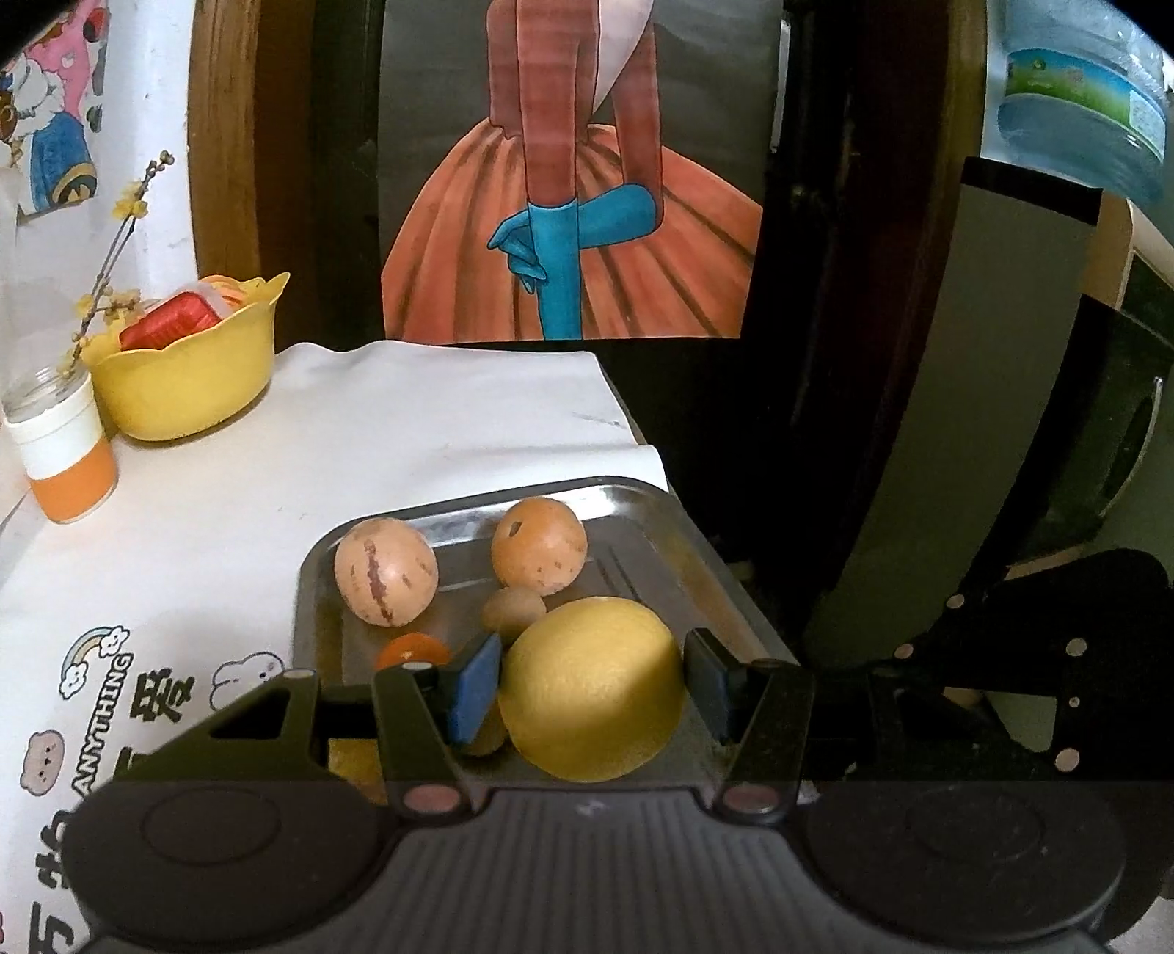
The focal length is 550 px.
the yellow bowl depth from viewpoint:
31.7 centimetres
grip width for the tan round fruit seen at <593, 684>:
5.5 centimetres
camera range to the metal tray:
29.1 centimetres
